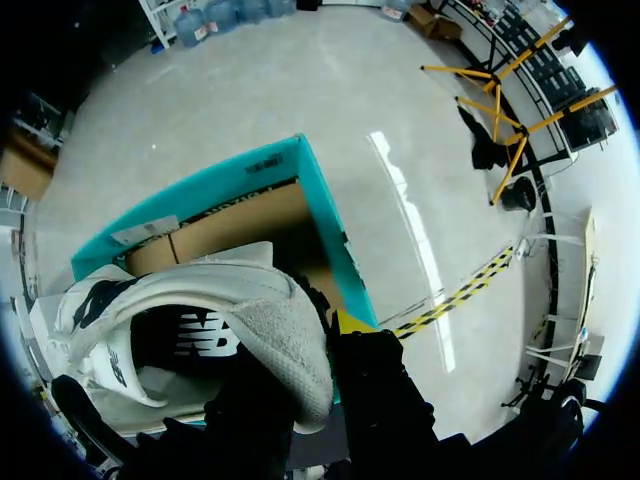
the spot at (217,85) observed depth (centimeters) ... 108
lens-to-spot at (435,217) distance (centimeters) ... 118
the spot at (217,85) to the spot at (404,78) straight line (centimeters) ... 140
